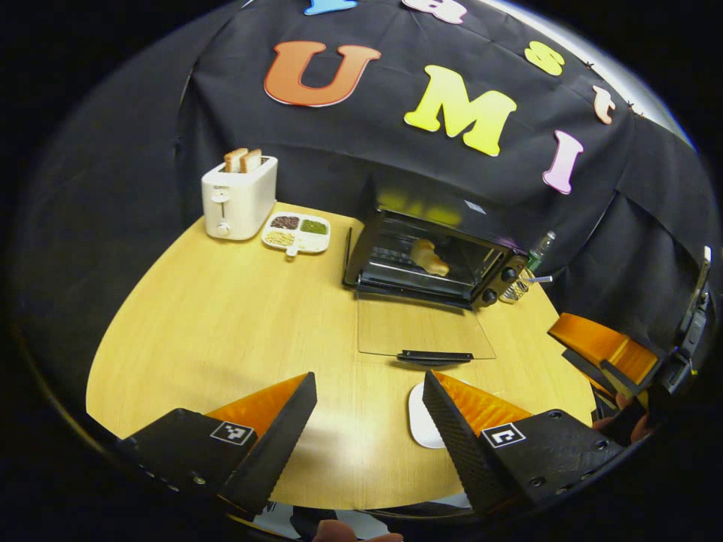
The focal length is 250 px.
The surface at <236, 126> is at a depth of 51.0 centimeters.
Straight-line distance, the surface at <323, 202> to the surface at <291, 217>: 17.2 centimeters.
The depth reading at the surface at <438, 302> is 48.0 centimeters.
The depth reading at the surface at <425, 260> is 46.6 centimeters.
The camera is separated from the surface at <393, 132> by 60.1 centimeters.
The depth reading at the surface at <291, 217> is 59.6 centimeters.
